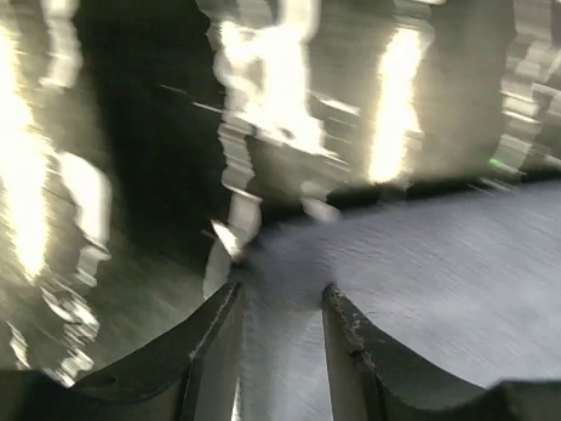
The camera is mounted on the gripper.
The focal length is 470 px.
How far back from the lens is the spot at pixel [245, 420]?
(A) 320mm
(B) 181mm
(C) 58mm
(D) 102mm
B
Farther one, the spot at pixel [543, 140] or the spot at pixel [348, 381]?
(A) the spot at pixel [543, 140]
(B) the spot at pixel [348, 381]
A
Which is further into the scene, the spot at pixel [482, 102] or the spot at pixel [40, 153]?
(A) the spot at pixel [482, 102]
(B) the spot at pixel [40, 153]
A
What's the depth of the spot at pixel [268, 84] in this frame?
(A) 385mm
(B) 679mm
(C) 218mm
(D) 124mm
D
depth from camera for the spot at pixel [262, 5]
(A) 212mm
(B) 394mm
(C) 114mm
C
how far away is the spot at pixel [268, 84] from the spot at pixel [482, 102]
(A) 69mm
(B) 115mm
A
